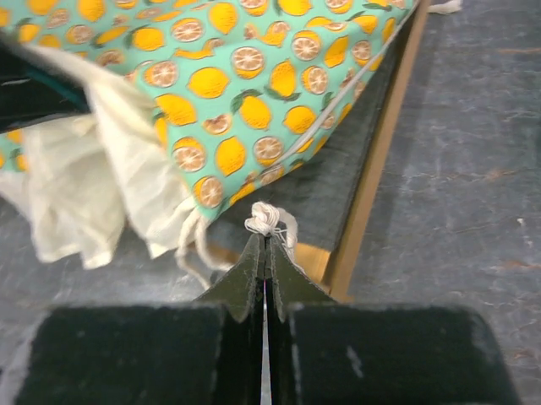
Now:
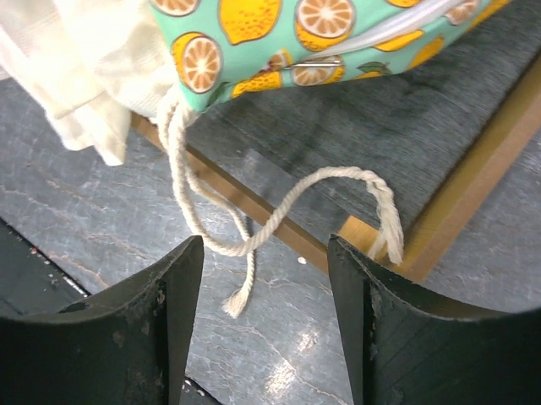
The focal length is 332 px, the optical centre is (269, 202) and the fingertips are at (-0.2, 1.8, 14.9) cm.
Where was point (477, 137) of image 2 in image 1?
[356, 179]
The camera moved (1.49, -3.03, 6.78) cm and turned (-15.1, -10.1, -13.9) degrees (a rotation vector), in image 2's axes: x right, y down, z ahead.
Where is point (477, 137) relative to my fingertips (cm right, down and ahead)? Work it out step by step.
In image 1: (356, 179)
Lens distortion: small
With the camera's turn undone = (356, 179) rotated by (15.1, 10.1, 13.9) degrees = (443, 116)
Shift in x = 443 - 477 = -34 px
Pixels from centre = 443 - 269 = 174 px
Depth = (focal length * move right - pixels from centre * move ahead) / shift = (332 * 1.49 - 174 * 6.78) / (-34) = (494.68 - 1179.72) / (-34) = -685.04 / (-34) = 20.1 cm
Right of the camera: about 12.8 cm
Down from the camera: about -4.0 cm
From the fingertips = (right, down, depth) - fingertips = (12.8, -4.0, 20.1) - (-0.2, 1.8, 14.9) = (13.0, -5.8, 5.2) cm
Is that point where the fingertips would close? no
